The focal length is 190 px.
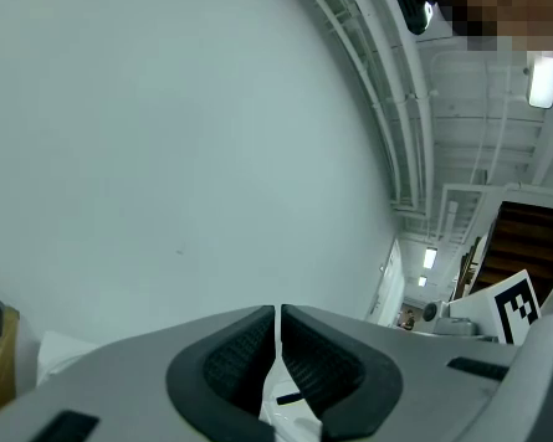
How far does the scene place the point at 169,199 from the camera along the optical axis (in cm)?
54.4

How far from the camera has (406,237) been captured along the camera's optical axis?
10.301 ft

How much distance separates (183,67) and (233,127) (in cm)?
27.4

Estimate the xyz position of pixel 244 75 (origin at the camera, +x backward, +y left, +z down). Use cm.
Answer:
(-63.0, 13.1, -58.6)

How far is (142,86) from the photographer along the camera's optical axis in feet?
1.350

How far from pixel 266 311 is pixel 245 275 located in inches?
28.86

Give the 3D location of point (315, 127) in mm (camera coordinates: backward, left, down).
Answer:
(-978, -218, -530)

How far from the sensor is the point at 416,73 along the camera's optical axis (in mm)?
867

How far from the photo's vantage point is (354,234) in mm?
1573

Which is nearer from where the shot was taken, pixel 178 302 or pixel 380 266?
pixel 178 302

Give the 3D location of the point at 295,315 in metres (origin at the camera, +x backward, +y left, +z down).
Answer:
(-0.096, -0.010, 0.052)

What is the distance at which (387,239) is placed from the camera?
8.149 ft

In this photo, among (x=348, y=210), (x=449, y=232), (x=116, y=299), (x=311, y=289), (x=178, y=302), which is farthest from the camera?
(x=449, y=232)

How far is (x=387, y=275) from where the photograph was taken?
9.476 feet

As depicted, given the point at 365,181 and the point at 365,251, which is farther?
the point at 365,251

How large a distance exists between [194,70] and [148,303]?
0.803 meters

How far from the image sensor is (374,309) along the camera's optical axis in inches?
108.43

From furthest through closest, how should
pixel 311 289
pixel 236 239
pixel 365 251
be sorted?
pixel 365 251 → pixel 311 289 → pixel 236 239

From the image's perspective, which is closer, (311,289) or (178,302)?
(178,302)

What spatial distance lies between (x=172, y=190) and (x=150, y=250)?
7.85 inches

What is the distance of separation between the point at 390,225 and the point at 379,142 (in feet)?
4.408

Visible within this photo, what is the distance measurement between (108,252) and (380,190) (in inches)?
90.36

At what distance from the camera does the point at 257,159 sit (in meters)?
0.752
